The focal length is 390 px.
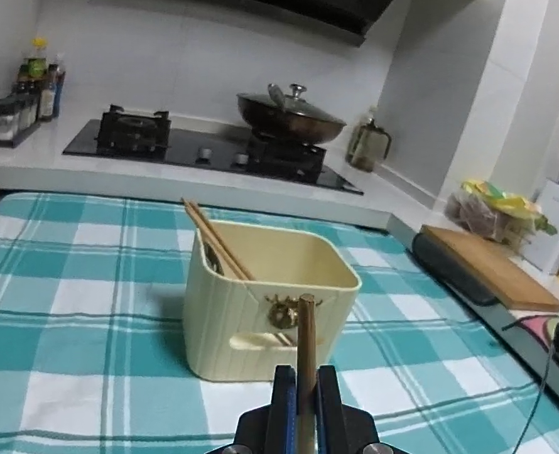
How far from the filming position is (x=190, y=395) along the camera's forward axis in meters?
0.344

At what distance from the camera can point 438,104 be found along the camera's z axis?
43.97 inches

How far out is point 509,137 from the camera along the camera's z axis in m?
1.056

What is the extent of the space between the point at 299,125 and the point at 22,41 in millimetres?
848

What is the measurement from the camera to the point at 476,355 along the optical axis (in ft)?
1.746

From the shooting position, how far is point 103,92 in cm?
112.1

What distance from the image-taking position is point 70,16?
38.17 inches

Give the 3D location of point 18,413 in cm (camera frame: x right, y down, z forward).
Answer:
(-23.5, 15.3, 25.5)

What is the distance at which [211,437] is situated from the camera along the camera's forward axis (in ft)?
0.996

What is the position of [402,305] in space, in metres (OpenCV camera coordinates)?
(0.208, 0.130, 0.623)

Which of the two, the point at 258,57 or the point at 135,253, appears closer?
the point at 135,253

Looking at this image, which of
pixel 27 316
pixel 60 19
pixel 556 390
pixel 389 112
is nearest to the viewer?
pixel 27 316

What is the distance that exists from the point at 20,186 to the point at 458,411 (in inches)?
32.41

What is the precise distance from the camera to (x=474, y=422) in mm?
388

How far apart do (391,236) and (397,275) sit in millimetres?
214

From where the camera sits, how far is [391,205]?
3.278ft

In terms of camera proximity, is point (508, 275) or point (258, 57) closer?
point (508, 275)

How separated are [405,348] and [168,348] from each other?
0.323m

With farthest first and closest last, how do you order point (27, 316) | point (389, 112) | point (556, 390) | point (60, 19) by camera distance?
point (389, 112), point (60, 19), point (556, 390), point (27, 316)

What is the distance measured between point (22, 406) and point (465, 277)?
2.389 feet

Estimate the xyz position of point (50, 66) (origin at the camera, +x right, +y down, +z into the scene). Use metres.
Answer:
(-0.670, -0.493, 0.929)

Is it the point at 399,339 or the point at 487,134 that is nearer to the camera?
the point at 399,339

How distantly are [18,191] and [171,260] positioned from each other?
378mm
